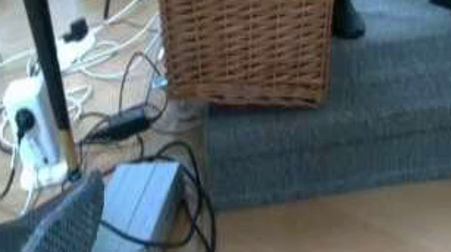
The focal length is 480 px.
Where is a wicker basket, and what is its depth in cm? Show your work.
Position in the image: (247, 32)
Opposite edges: (163, 35), (329, 40)
Apparent span = √((329 − 163)² + (40 − 35)²) = 166 px
Physical span ≈ 29.0 cm
Depth = focal length × physical span / apparent span = 480 × 29.0 / 166 = 83.9 cm
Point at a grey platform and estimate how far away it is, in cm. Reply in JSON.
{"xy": [442, 94], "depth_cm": 87.2}
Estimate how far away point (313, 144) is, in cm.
85.3
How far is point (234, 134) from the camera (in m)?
0.849
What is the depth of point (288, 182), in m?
0.880
